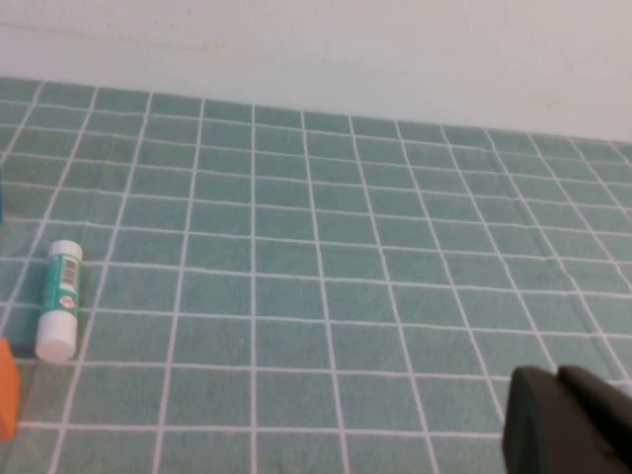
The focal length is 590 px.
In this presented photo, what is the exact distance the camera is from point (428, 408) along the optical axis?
0.319 m

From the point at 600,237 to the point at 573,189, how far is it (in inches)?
2.44

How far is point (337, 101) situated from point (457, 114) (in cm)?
11.5

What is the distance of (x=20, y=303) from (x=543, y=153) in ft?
1.466

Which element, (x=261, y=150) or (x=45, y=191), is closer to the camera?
(x=45, y=191)

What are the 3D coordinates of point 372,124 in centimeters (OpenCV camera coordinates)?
(5.7, -10.7, 53.1)

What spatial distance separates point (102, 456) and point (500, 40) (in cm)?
44.2

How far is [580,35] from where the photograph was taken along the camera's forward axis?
1.686 ft

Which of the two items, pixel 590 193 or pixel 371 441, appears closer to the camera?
pixel 371 441

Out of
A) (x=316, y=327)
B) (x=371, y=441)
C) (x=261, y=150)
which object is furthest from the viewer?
(x=261, y=150)

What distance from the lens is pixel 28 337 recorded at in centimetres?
30.7

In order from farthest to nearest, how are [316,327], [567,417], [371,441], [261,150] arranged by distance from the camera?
1. [261,150]
2. [316,327]
3. [371,441]
4. [567,417]

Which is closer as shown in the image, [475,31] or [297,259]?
[297,259]

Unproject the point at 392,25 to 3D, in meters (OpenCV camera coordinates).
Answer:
(0.069, -0.180, 0.491)

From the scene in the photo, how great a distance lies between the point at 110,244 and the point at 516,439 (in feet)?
1.001

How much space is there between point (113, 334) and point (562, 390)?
0.859ft

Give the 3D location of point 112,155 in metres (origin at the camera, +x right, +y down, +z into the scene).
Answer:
(-0.140, -0.064, 0.430)

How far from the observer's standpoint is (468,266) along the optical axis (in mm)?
411

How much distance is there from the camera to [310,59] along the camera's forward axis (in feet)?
1.645

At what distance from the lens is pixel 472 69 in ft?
1.720

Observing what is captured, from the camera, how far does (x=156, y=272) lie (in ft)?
1.165

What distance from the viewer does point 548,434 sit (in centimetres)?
8.8

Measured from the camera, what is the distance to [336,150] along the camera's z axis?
0.490m
